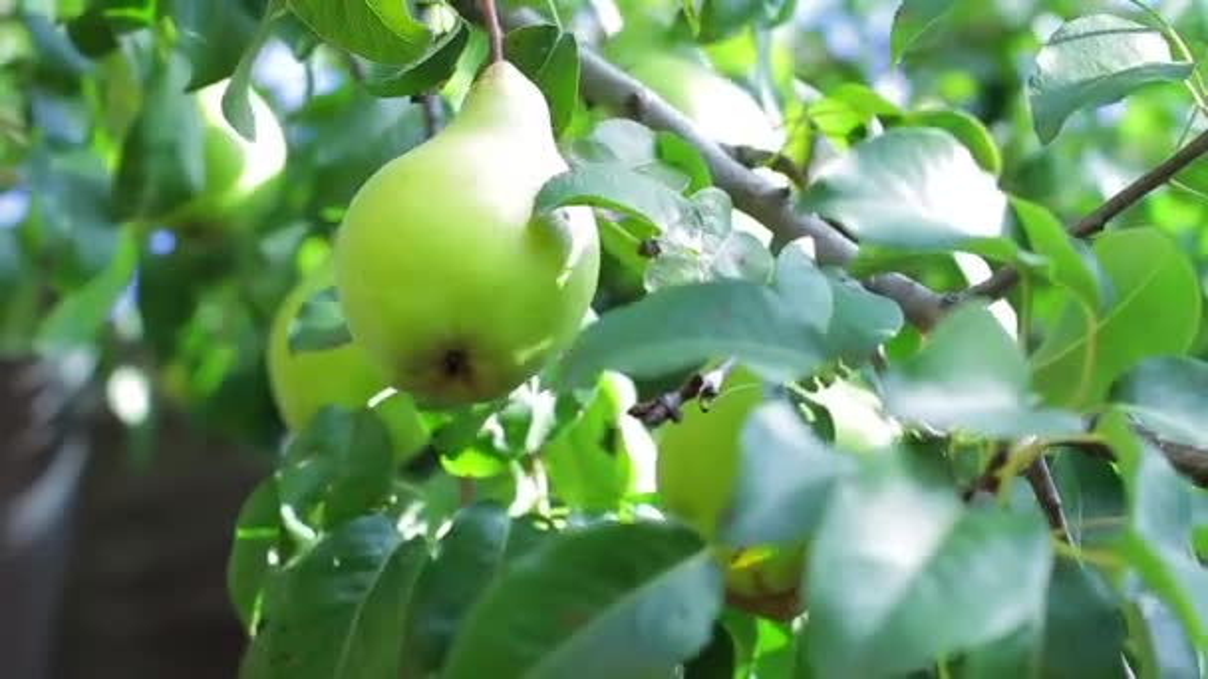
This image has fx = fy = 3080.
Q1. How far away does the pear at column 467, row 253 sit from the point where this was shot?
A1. 78.2 centimetres

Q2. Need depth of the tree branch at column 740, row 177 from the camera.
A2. 96.4 centimetres

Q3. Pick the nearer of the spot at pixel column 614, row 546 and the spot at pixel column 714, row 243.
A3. The spot at pixel column 614, row 546

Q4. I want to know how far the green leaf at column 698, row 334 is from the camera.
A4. 71.2 centimetres

